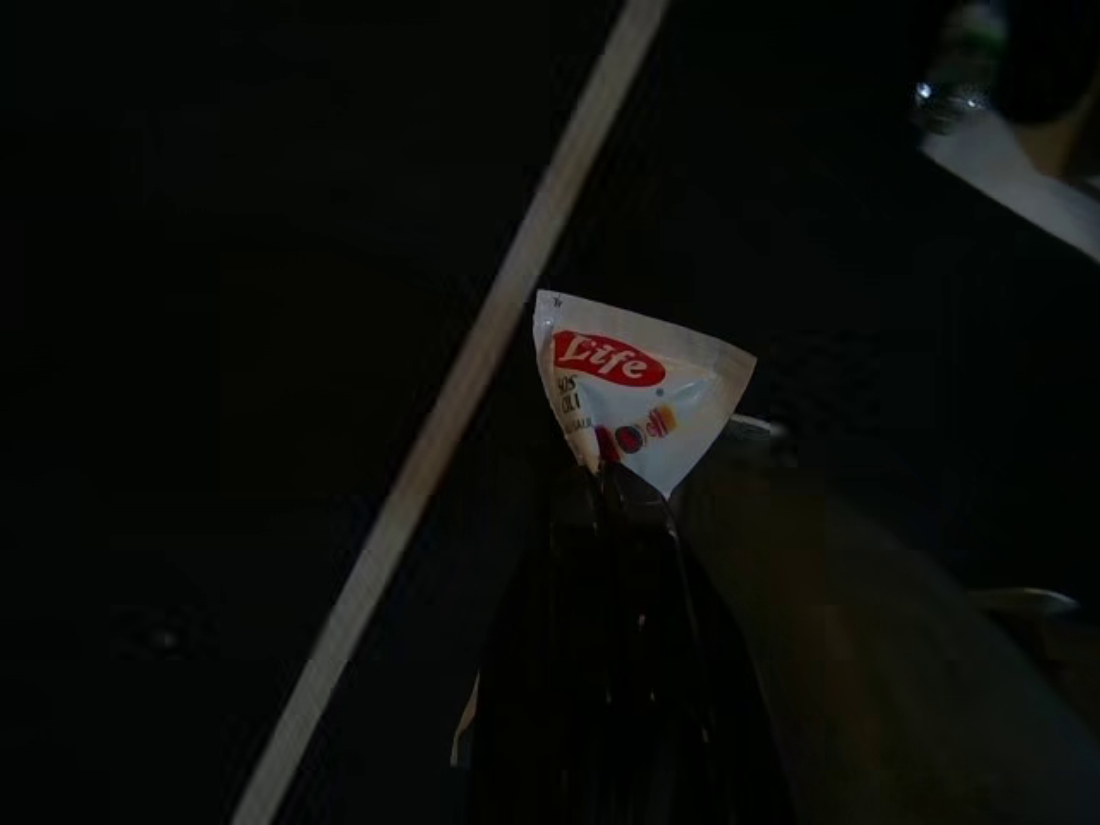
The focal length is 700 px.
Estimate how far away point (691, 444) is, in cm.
11.6
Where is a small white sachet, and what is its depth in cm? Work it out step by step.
Location: (636, 382)
Edge pixels: (538, 364), (723, 429)
Apparent span = √((723 − 538)² + (429 − 364)²) = 196 px
Physical span ≈ 3.3 cm
Distance = focal length × physical span / apparent span = 700 × 3.3 / 196 = 11.8 cm
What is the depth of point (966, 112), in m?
0.589
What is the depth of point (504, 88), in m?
0.547
